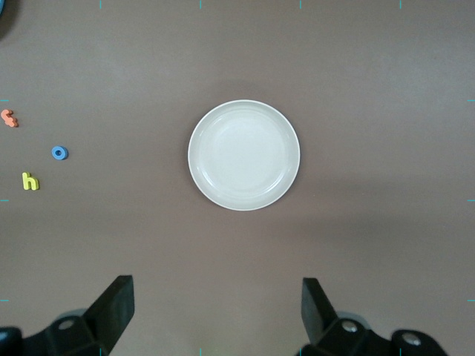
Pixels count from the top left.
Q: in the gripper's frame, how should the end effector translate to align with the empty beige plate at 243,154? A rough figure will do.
Right 22 mm, then up 62 mm
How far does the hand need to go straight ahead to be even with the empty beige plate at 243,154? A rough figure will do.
~374 mm
